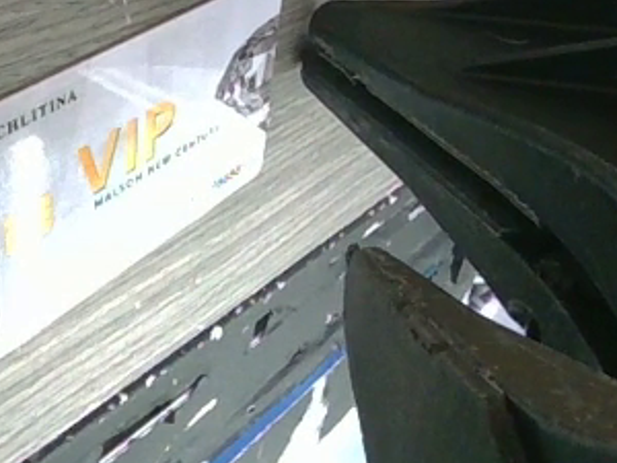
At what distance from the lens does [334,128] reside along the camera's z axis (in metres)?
0.25

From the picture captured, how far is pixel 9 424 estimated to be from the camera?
176mm

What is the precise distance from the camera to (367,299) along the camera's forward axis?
13.1 centimetres

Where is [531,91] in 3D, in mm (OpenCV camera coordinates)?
(43, -28, 181)

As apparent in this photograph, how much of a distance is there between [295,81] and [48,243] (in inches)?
3.19

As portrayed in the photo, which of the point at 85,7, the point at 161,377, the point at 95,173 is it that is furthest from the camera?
the point at 161,377

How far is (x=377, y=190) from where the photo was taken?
0.985 feet

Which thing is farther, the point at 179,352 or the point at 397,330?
the point at 179,352

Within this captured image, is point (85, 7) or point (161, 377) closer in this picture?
point (85, 7)

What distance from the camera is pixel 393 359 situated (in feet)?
0.38

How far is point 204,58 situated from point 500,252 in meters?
0.07

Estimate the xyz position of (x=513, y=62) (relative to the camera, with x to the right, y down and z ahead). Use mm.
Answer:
(40, -34, 183)

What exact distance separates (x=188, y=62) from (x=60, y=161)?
1.39 inches

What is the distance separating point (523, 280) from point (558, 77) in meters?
0.04

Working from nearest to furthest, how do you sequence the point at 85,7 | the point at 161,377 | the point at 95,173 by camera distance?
the point at 85,7
the point at 95,173
the point at 161,377

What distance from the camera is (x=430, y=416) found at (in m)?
0.10

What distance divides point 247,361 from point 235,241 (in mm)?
56

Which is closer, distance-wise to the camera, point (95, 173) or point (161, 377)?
point (95, 173)

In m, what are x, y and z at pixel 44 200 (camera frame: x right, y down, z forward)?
(-0.047, -0.005, 0.152)

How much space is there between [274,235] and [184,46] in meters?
0.09

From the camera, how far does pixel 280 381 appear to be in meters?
0.30

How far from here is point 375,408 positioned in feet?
0.42

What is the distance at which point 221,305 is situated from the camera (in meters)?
0.24
